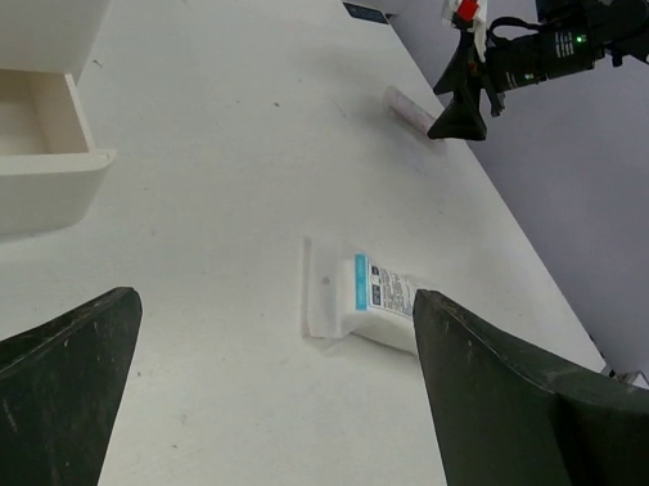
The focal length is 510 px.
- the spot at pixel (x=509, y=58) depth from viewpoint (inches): 23.9
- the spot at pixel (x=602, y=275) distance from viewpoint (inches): 32.6
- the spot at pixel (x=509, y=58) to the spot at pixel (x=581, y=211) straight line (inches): 13.4
